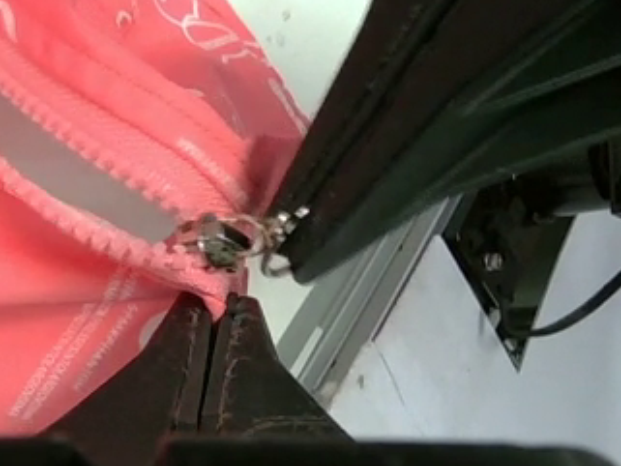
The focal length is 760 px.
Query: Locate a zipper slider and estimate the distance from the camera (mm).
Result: x=219, y=236, 133 mm
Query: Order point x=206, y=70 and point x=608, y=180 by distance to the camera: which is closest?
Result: Point x=206, y=70
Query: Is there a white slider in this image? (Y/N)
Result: N
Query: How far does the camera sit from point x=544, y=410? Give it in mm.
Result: 534 mm
